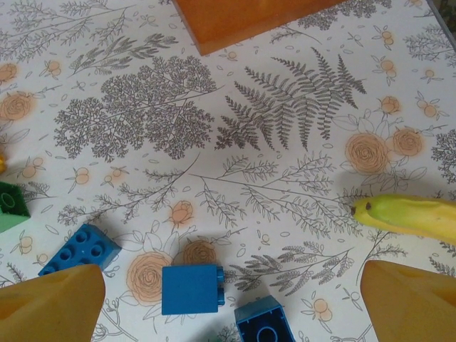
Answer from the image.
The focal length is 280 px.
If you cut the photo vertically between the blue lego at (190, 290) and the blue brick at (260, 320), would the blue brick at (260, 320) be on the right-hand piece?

yes

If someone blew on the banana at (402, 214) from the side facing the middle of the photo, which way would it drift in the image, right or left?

right

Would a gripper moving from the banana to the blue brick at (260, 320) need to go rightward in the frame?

no

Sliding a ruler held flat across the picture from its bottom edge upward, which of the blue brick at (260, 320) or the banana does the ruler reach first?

the blue brick

